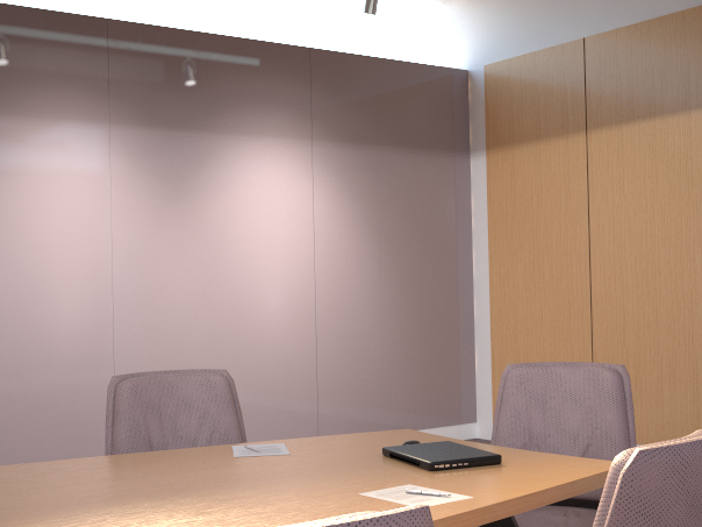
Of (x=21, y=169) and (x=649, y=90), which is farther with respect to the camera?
(x=649, y=90)

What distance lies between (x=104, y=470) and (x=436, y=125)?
580 centimetres

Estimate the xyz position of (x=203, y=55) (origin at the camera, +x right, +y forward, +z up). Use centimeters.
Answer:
(-101, 714, 143)

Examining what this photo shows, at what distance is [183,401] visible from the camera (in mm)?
3892

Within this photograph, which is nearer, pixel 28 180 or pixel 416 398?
pixel 28 180

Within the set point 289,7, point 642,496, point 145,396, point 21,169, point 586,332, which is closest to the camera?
point 642,496

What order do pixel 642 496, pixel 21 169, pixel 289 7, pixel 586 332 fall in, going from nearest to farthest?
1. pixel 642 496
2. pixel 21 169
3. pixel 586 332
4. pixel 289 7

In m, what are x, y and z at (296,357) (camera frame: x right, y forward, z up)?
(-0.39, 7.48, -0.68)

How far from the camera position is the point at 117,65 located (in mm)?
6776

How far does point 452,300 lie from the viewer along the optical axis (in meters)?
8.34

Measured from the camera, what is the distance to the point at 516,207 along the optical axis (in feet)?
26.4

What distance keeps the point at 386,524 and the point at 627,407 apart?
2.54 meters

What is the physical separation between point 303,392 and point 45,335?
1.94 meters

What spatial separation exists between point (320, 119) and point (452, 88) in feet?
4.43

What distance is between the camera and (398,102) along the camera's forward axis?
8.09 meters

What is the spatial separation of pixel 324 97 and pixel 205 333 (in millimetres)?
1996

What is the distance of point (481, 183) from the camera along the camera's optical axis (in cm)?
840

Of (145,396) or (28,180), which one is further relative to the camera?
(28,180)

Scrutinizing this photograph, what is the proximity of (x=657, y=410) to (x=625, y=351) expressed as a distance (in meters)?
0.46

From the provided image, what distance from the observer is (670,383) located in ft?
22.5

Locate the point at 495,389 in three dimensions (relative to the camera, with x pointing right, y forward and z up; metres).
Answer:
(1.16, 8.26, -1.01)

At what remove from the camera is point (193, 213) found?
705cm

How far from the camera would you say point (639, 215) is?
7.06 metres
